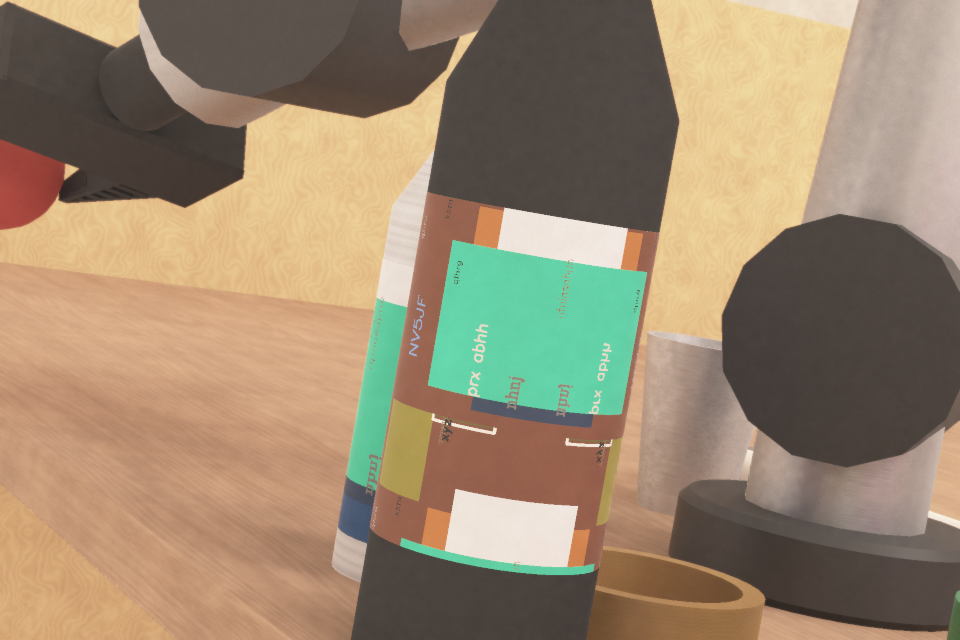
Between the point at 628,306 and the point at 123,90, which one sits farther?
the point at 123,90

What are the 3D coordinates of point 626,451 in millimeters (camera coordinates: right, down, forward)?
(91, 81, 1252)

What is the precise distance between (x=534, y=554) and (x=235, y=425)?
1.579ft

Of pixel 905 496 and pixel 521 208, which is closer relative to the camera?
pixel 521 208

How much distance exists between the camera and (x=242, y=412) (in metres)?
1.135

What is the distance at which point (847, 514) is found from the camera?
0.859m

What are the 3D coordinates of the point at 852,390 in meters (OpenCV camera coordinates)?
(0.154, 0.029, 0.839)

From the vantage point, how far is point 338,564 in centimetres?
76.8

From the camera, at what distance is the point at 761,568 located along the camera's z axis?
2.766 feet

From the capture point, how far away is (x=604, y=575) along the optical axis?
778mm

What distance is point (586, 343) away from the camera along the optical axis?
0.623m

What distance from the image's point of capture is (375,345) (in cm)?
76.2

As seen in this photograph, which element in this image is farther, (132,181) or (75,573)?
(75,573)

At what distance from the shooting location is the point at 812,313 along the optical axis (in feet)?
2.771

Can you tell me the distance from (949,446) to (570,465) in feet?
3.445

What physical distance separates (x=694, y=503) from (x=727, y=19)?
1282 mm

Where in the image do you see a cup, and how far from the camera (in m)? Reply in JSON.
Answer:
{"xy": [687, 420], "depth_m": 1.026}

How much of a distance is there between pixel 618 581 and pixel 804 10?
2.994 metres
